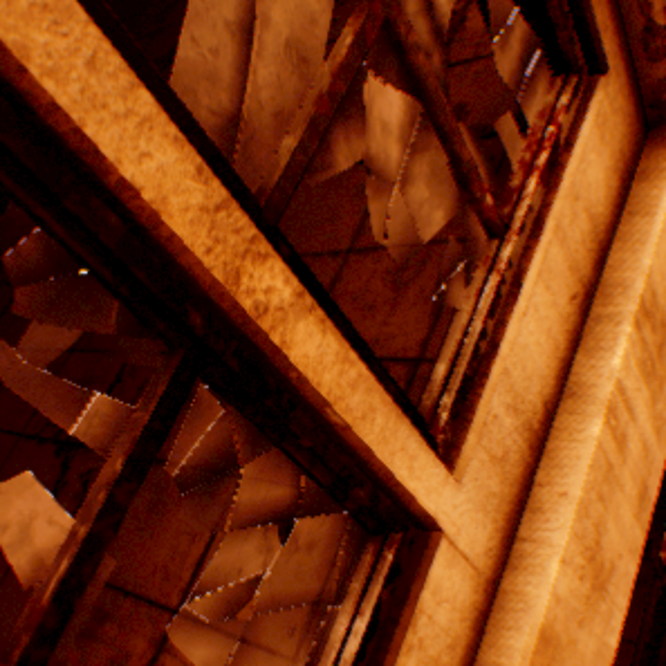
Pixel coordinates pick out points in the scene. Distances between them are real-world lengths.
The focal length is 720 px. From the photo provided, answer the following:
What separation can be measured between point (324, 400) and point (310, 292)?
0.66ft

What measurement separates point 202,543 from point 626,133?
1972mm

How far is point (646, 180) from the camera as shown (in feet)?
8.27

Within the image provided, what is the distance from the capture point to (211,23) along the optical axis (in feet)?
19.5

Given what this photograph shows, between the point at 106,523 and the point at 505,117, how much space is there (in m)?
2.71

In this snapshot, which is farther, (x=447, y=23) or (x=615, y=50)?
(x=447, y=23)

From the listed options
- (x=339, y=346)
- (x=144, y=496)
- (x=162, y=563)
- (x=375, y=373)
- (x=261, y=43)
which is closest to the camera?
(x=339, y=346)

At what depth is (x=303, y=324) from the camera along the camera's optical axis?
1.23 m

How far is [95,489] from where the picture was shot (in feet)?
3.31

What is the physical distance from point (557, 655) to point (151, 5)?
276 inches

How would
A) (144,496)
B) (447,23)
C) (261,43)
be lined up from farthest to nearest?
1. (261,43)
2. (447,23)
3. (144,496)

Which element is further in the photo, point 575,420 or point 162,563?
point 162,563

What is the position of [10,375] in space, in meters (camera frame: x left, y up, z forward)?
(1.97, -0.27, 4.17)

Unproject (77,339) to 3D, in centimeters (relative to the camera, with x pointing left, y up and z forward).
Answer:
(147, -5, 400)

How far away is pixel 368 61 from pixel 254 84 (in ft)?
3.11

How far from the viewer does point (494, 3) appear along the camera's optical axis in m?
2.49

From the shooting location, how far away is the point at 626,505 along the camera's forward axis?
227cm

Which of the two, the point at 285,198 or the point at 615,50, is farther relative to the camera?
the point at 615,50

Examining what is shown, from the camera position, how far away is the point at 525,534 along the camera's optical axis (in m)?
1.92

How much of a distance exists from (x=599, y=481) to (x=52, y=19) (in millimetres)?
1790

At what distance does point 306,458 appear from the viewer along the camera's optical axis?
1361mm

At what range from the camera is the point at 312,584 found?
2.21m

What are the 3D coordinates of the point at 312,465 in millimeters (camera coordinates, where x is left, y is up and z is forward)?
(45, -264, 1377)
